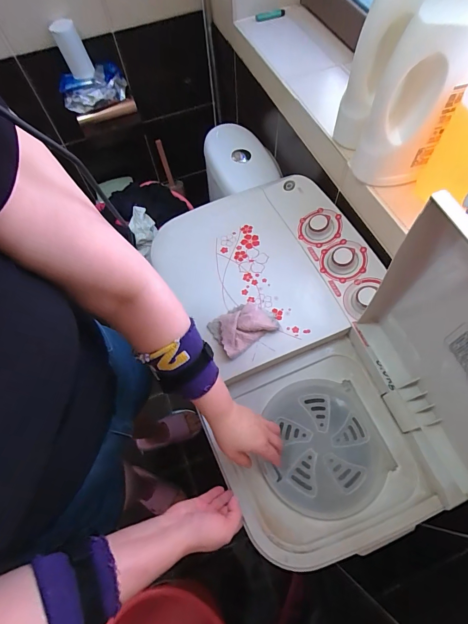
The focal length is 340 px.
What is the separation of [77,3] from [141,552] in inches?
58.77

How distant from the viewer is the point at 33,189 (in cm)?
25.2

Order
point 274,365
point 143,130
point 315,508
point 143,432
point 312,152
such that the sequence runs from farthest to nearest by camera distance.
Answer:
point 143,130 > point 143,432 > point 312,152 > point 274,365 > point 315,508

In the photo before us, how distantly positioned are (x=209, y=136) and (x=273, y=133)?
7.93 inches

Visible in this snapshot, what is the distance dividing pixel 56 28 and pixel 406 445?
1435mm

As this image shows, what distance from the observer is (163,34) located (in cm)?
124.5

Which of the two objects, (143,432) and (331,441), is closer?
(331,441)

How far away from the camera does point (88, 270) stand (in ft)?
1.050

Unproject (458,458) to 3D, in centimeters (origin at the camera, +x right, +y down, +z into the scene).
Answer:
(33.2, 21.7, 49.8)

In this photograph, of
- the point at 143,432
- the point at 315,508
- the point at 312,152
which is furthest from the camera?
the point at 143,432

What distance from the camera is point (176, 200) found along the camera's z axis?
1.113 m

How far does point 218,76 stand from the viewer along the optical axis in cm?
129.1

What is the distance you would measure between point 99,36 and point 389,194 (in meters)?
1.158

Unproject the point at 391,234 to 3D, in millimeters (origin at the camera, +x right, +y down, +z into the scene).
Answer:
(303, -149, 646)

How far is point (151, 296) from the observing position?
0.385m

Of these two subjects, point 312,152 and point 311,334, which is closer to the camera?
point 311,334

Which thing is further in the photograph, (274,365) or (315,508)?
(274,365)

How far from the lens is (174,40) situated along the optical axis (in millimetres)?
1231

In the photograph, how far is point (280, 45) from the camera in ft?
2.815

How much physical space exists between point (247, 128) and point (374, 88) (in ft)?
1.874

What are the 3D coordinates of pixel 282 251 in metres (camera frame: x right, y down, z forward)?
(0.104, -0.131, 0.723)

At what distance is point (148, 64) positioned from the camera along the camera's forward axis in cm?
131.9

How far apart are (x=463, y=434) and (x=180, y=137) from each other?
1.410m
